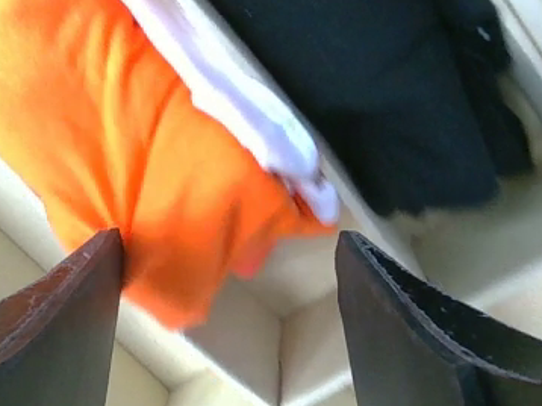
**Question:** what is distance between the point at 376,211 and the point at 465,314
A) 0.008m B) 0.033m C) 0.069m D) 0.016m
**Answer:** C

**Question:** The point at 465,314 vs the point at 96,402: is the first one farther from the camera?
A) No B) Yes
**Answer:** A

**Question:** Compute the depth of the point at 376,211 in camera coordinates.
A) 0.163m B) 0.055m C) 0.032m D) 0.095m
**Answer:** A

**Question:** How far back from the lens is the point at 191,268?
A) 0.149m B) 0.234m C) 0.367m D) 0.576m
**Answer:** A

**Question:** What's the distance from my viewpoint to the point at 130,28?
A) 0.141m B) 0.259m
**Answer:** A

